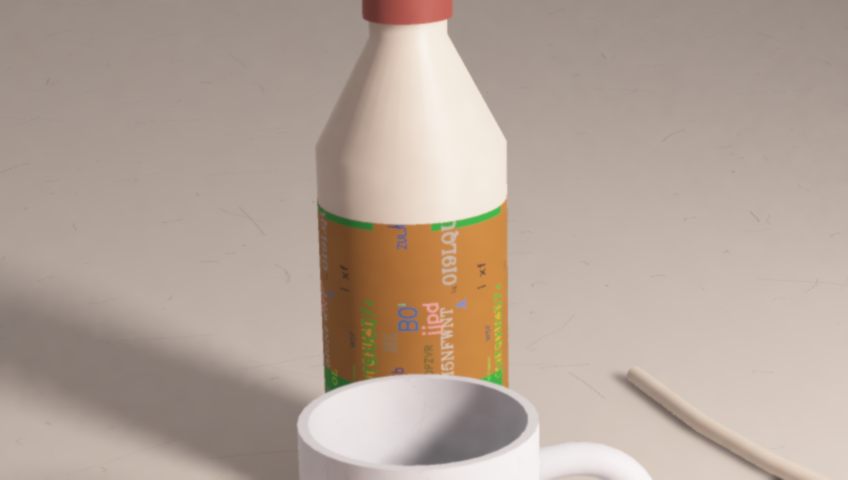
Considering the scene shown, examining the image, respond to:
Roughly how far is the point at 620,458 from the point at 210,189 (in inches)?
21.83

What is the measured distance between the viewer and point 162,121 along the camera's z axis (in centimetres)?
120.9

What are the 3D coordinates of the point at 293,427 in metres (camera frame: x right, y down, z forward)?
(-0.051, 0.073, 0.743)

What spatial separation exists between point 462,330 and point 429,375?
6.8 cm

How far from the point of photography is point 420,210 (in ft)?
2.029

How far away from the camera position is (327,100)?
125.3cm

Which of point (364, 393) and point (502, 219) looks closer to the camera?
point (364, 393)

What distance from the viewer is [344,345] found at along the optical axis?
64.4 centimetres

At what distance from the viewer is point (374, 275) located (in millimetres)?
628

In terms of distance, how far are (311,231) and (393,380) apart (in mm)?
422

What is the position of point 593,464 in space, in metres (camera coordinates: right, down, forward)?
(0.048, 0.064, 0.540)

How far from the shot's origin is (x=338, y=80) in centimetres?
130.8

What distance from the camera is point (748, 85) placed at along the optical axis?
1268mm

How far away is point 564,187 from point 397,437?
1.615ft

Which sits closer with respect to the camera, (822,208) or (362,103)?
(362,103)

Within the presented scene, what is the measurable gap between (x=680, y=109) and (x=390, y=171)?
623 millimetres

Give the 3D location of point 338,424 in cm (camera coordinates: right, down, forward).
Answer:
(-2.5, 5.4, 56.0)

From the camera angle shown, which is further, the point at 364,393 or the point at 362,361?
the point at 362,361

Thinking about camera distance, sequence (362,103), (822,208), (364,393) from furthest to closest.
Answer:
(822,208) → (362,103) → (364,393)

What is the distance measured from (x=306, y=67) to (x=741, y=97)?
311 millimetres

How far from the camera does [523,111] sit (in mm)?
1214

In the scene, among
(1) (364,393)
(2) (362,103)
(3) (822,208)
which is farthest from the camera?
(3) (822,208)

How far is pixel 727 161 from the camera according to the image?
1.092m
